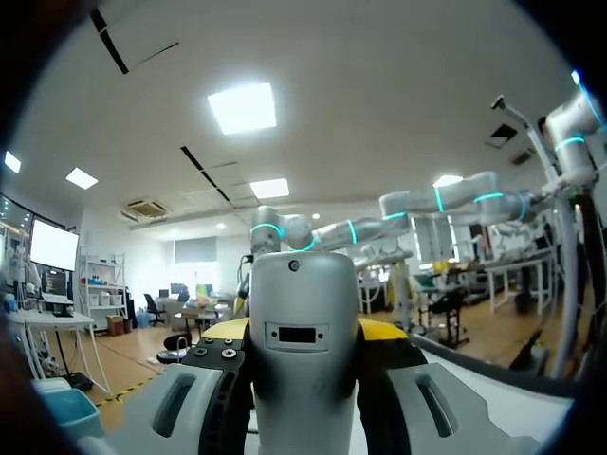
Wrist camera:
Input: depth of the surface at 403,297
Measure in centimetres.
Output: 207 centimeters
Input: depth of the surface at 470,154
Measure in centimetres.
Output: 245 centimeters
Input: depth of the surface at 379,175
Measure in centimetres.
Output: 327 centimeters
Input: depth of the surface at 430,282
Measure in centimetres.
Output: 212 centimeters
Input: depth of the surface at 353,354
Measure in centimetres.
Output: 8 centimeters
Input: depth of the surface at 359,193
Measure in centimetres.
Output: 396 centimeters
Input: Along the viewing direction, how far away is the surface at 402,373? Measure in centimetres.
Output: 5 centimeters
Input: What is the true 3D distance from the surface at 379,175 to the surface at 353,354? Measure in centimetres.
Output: 359 centimeters
